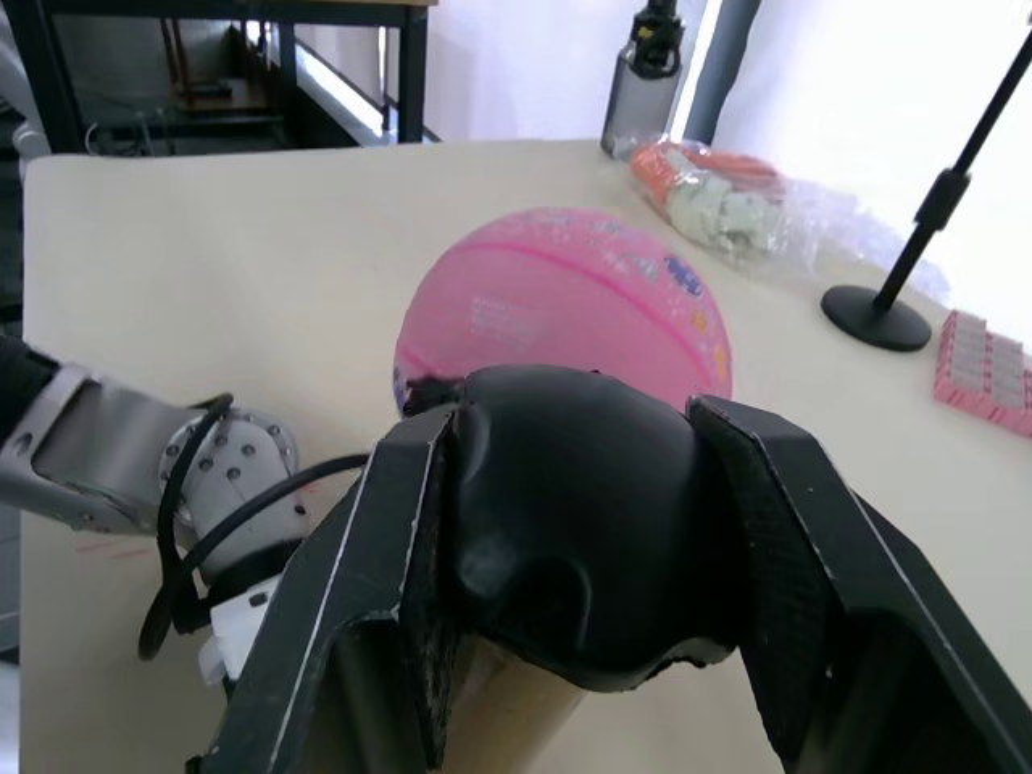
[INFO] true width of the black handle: 34 mm
